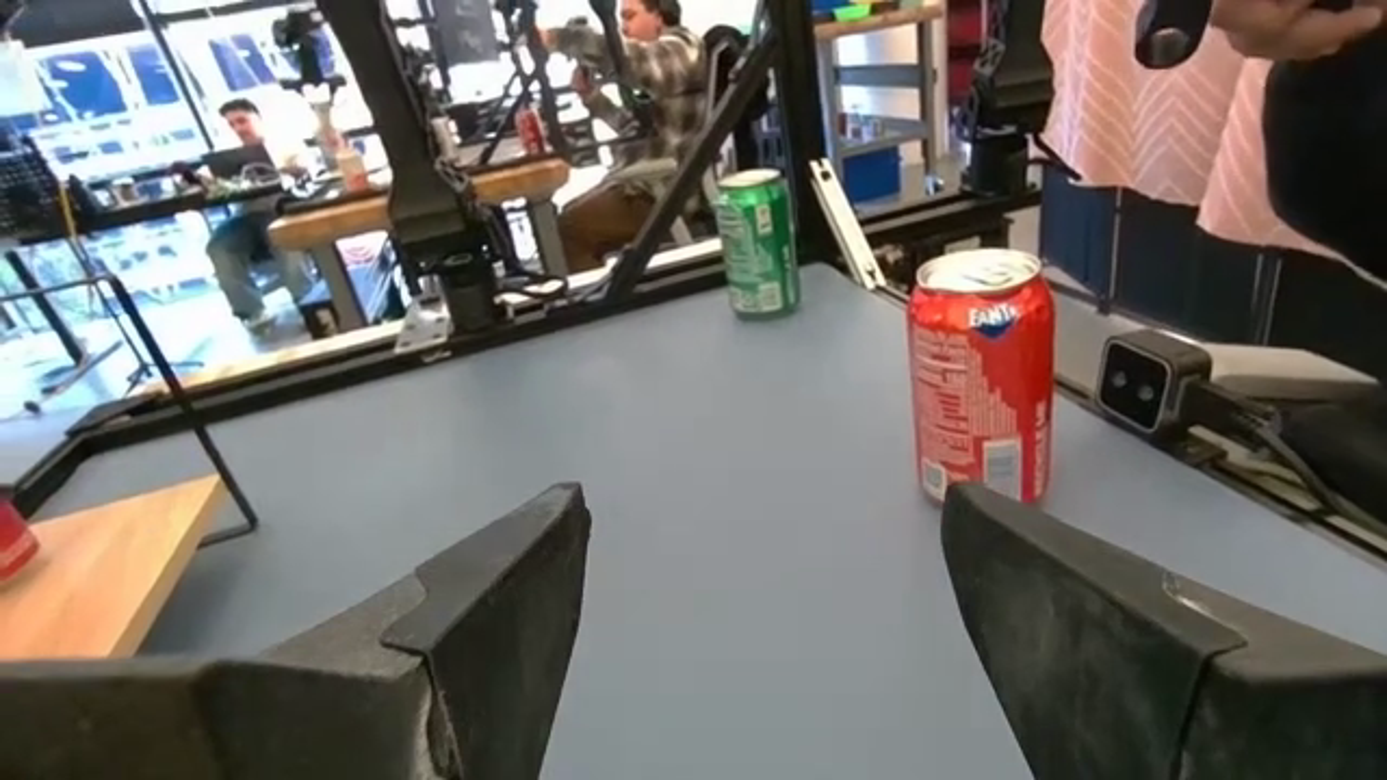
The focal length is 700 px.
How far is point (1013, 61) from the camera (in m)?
0.725
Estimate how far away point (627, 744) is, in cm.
27.6
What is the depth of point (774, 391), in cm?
53.1
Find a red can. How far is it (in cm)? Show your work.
Location: (980, 302)
Edges: (913, 375), (1052, 375)
Span in pixels = 1052 − 913 = 139 px
True span ≈ 6.3 cm
Distance = focal length × true span ÷ span in pixels = 700 × 6.3 ÷ 139 = 31.7 cm
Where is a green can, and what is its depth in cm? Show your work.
Location: (753, 193)
Edges: (748, 172), (767, 316)
Span in pixels = √((767 − 748)² + (316 − 172)²) = 145 px
True span ≈ 12.6 cm
Distance = focal length × true span ÷ span in pixels = 700 × 12.6 ÷ 145 = 60.8 cm
